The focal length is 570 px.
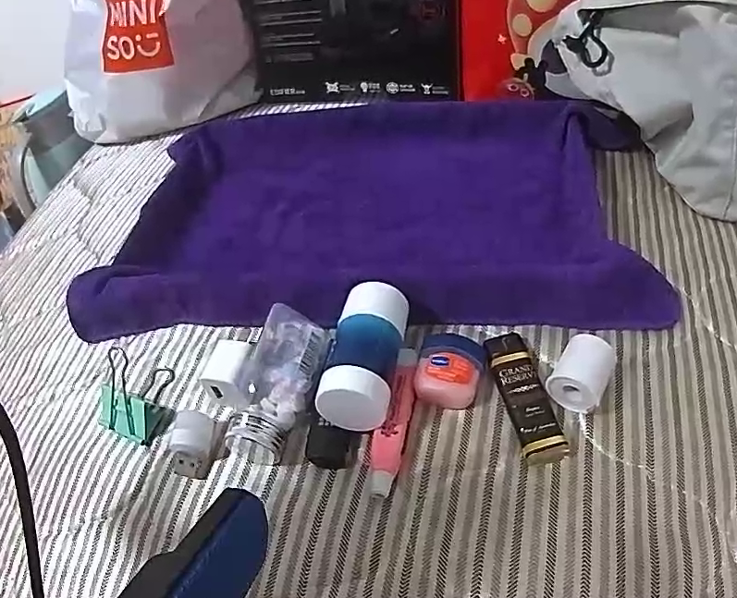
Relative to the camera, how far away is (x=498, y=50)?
0.456 m

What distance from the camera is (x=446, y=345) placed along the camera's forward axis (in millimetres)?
301

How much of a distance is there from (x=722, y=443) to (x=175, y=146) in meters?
0.490

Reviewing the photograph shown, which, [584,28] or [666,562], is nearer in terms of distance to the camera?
[666,562]

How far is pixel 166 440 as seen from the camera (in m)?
0.314

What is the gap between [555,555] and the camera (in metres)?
0.228

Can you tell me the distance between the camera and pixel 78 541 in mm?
276

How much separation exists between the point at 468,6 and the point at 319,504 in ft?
1.346

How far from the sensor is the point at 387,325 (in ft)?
0.969

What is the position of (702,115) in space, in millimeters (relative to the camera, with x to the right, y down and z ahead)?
(216, -128, 319)

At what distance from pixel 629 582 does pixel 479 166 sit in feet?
1.075

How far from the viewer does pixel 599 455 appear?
0.850 ft

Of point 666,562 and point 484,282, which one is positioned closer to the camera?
point 666,562

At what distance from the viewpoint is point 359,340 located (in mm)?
286

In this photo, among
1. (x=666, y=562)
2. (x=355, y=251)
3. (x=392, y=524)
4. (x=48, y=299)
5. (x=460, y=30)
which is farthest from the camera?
(x=460, y=30)

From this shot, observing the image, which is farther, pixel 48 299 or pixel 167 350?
pixel 48 299

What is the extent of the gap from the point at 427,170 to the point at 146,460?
0.295 m

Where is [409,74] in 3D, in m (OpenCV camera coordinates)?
(0.031, -0.216, 0.520)

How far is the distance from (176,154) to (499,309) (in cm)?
33.9

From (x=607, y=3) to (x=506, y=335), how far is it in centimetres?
24.6

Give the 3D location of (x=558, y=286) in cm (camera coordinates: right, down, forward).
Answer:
(10.4, -0.8, 30.2)

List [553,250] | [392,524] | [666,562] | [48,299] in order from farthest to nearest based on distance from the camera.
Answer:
1. [48,299]
2. [553,250]
3. [392,524]
4. [666,562]

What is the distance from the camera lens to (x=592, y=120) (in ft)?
1.373
